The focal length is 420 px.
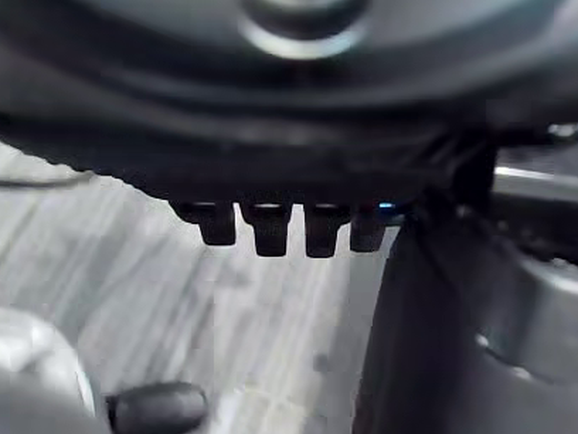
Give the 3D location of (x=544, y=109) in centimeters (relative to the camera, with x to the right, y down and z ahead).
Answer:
(3.0, -1.2, 5.2)

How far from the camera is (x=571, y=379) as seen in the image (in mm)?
46

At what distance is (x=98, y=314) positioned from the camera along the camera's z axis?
57.7 centimetres

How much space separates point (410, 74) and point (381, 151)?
11mm

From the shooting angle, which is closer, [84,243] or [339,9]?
[339,9]

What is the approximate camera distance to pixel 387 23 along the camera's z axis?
4.8 cm

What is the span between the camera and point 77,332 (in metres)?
0.563

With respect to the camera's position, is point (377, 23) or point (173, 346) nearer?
point (377, 23)

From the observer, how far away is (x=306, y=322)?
61.7cm

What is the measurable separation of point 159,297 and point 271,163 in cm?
57.9

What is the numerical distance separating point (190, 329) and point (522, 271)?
58.6cm

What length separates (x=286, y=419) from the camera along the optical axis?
55.8 cm

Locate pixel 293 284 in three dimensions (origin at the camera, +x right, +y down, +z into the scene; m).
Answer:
(0.008, 0.103, 0.637)

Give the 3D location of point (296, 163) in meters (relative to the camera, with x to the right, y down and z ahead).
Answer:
(0.001, -0.007, 0.062)

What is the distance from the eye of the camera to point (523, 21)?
4.6 centimetres

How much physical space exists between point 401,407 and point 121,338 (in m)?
0.583

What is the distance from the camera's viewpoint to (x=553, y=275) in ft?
0.149

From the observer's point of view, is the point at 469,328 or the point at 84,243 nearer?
the point at 469,328

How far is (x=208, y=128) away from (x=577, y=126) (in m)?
0.046

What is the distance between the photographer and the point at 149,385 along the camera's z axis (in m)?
0.539

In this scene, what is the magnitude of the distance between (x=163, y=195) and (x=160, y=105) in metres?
0.027
